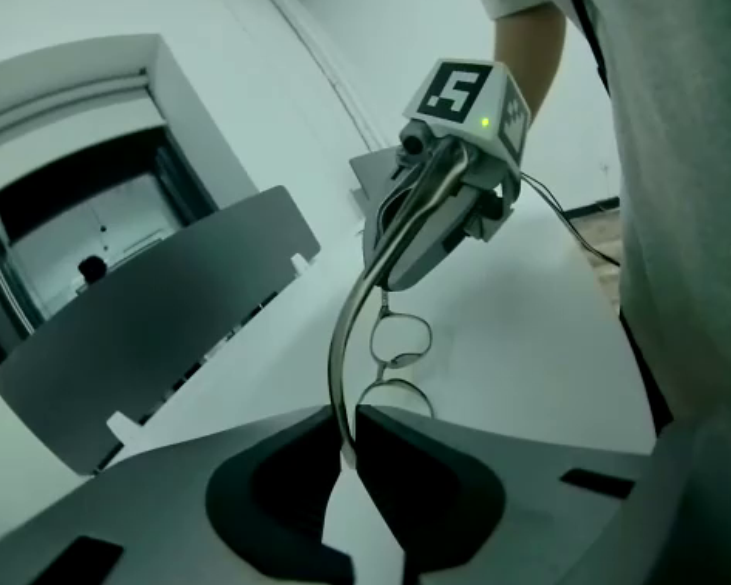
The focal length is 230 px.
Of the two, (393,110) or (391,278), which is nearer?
(391,278)

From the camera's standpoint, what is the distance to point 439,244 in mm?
173

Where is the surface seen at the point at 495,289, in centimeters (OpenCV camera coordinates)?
(13.3, -0.3, 22.4)

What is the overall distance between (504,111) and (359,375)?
0.24 m

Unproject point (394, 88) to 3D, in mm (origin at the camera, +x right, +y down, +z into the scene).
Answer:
(232, -1438, 1341)

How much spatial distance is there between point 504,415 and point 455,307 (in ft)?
0.41

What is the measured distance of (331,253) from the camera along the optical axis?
71.7 centimetres

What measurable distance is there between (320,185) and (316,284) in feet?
2.06

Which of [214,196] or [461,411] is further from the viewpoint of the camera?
[214,196]

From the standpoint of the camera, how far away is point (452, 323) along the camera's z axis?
215 millimetres

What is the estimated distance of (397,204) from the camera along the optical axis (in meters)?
0.21

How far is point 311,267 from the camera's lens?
67.0 cm

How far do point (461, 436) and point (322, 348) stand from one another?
23.2 cm

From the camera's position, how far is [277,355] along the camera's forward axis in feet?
1.04

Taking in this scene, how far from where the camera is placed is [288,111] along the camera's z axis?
861 mm

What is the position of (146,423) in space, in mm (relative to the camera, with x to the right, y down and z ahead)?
(-412, 253, 299)

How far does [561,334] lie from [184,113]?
110.5 cm

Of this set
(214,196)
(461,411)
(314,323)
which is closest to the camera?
(461,411)

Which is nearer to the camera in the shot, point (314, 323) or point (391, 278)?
point (391, 278)

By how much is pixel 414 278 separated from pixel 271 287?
480 millimetres

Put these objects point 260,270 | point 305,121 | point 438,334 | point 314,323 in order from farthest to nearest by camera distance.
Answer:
point 305,121 → point 260,270 → point 314,323 → point 438,334

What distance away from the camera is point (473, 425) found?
0.13 m

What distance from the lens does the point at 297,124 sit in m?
0.90
